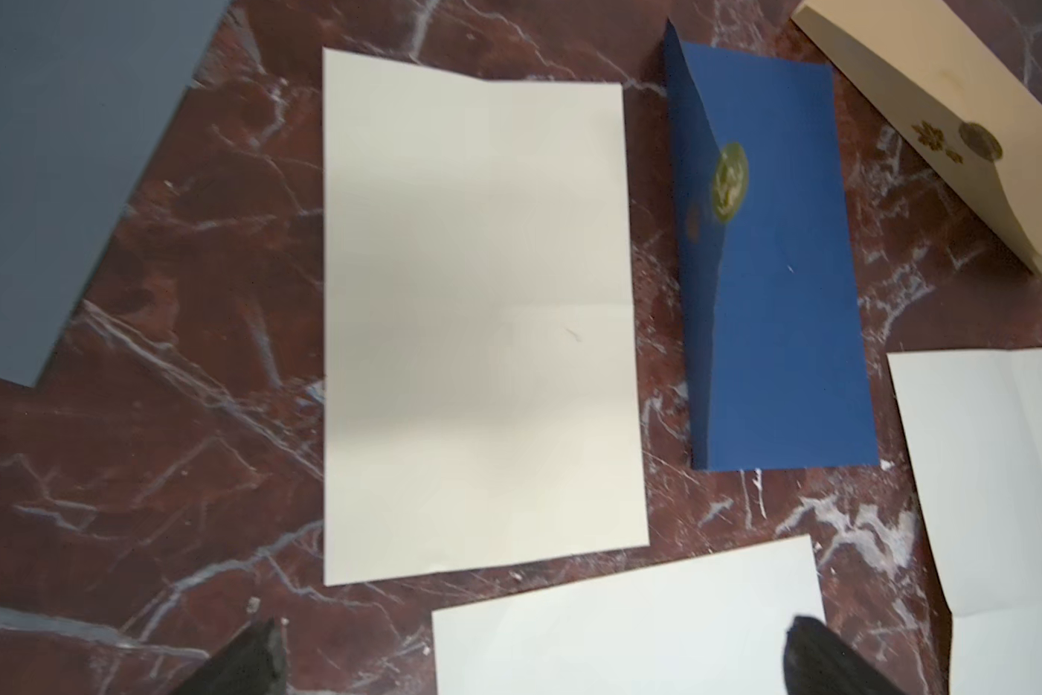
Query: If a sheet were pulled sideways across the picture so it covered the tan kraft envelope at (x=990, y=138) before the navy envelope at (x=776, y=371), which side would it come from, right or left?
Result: right
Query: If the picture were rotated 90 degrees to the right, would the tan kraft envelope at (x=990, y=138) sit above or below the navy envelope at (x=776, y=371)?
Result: below
